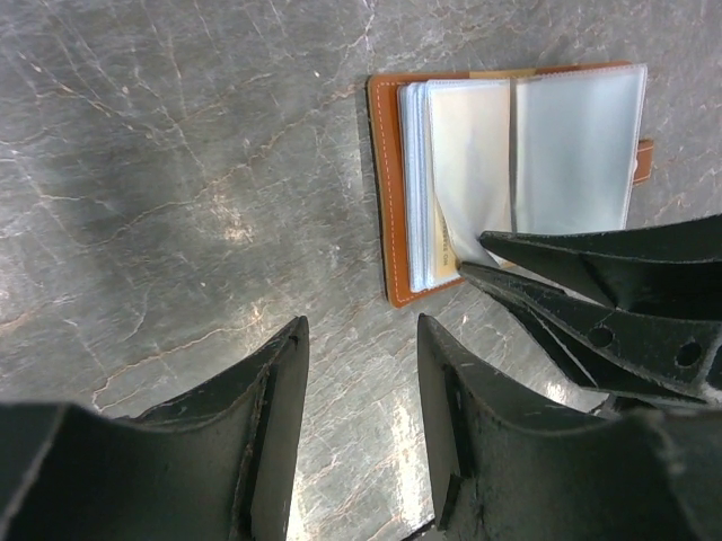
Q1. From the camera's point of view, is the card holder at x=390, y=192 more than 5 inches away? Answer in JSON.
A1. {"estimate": true}

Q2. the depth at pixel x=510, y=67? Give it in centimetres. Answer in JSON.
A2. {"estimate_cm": 22.9}

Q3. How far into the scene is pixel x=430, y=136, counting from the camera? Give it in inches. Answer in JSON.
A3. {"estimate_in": 7.6}

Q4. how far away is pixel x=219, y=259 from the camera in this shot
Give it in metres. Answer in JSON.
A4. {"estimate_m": 0.166}

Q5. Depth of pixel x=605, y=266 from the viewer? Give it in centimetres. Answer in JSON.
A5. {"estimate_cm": 17.4}

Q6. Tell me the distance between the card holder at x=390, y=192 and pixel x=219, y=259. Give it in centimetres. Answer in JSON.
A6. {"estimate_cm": 7.9}

